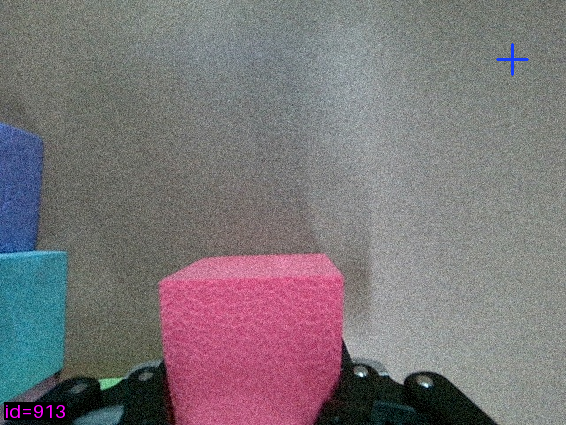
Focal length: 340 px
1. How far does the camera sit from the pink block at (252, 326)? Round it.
0.11 m
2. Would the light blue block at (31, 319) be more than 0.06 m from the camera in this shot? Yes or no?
Yes
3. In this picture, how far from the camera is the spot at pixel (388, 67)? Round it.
0.18 m
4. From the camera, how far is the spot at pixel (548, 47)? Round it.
0.18 m
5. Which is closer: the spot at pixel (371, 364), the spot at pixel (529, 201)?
The spot at pixel (371, 364)
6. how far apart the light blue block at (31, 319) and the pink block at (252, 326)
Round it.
0.12 m
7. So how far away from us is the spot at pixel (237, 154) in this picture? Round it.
0.18 m
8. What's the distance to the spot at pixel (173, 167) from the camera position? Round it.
0.18 m
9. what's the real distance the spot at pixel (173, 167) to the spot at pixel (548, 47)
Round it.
0.21 m
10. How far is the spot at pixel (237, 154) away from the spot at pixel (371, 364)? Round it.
0.11 m
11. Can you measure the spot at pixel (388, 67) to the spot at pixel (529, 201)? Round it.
0.10 m
